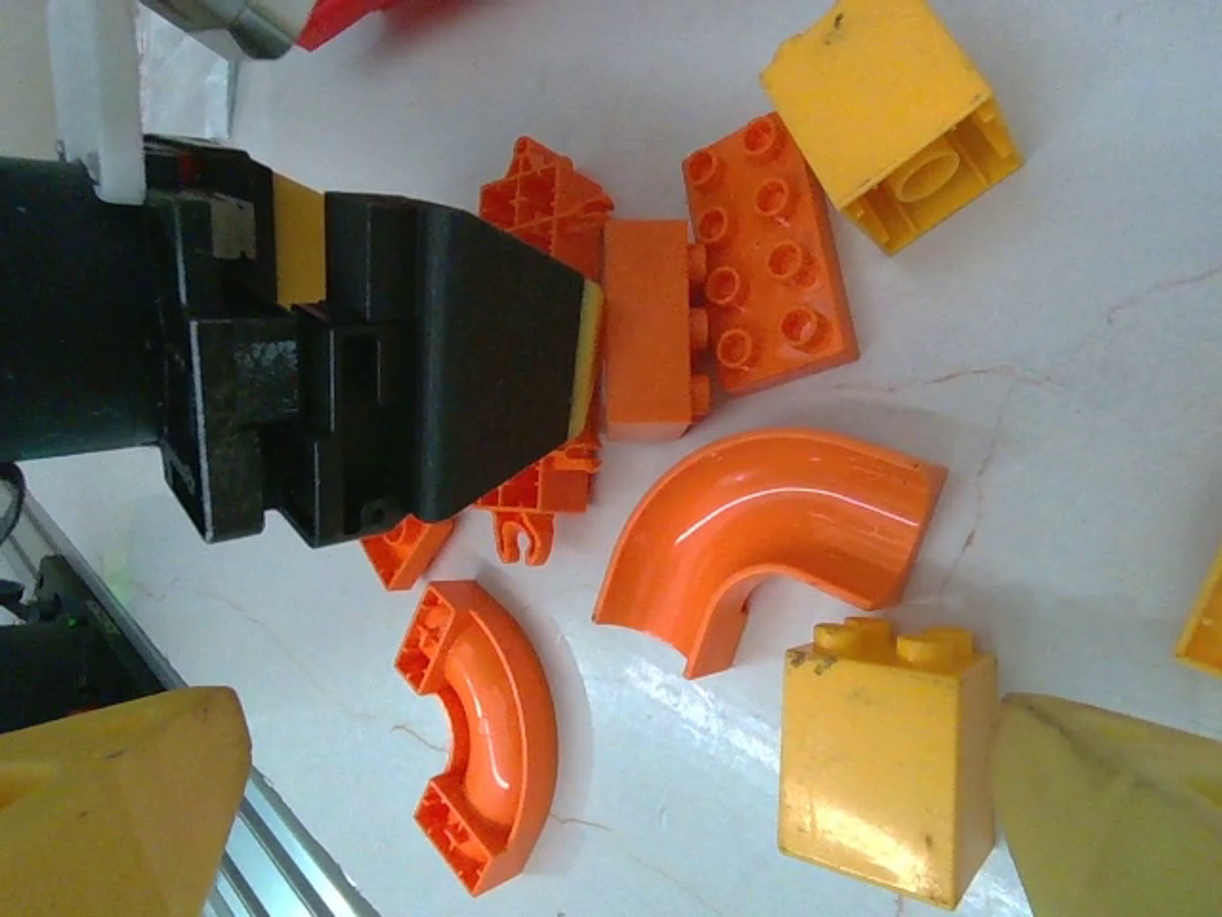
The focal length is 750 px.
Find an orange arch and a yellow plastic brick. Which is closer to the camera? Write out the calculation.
Orange arch: pixel (829, 511), depth ~ 16.1 cm
Yellow plastic brick: pixel (892, 119), depth ~ 13.8 cm
Comparison: 13.8 < 16.1
Closer to the camera: yellow plastic brick
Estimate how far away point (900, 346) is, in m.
0.165
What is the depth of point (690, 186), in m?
0.191
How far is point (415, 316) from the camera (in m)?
0.133
